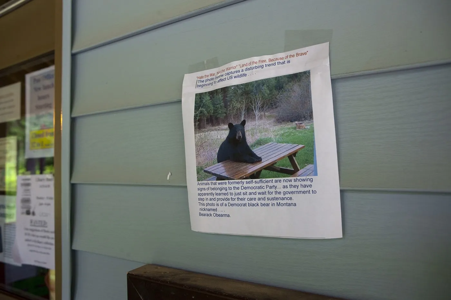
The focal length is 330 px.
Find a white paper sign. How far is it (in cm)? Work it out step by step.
Position in the image: (263, 147)
Opposite edges: (260, 58), (267, 236)
Apparent size = √((267 - 260)² + (236 - 58)²) = 178 px
Actual size ≈ 26.5 cm
Distance = focal length × actual size / apparent size = 330 × 26.5 / 178 = 49.1 cm
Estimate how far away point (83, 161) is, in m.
0.696
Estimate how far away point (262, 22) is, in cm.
50.5
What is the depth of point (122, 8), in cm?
64.5
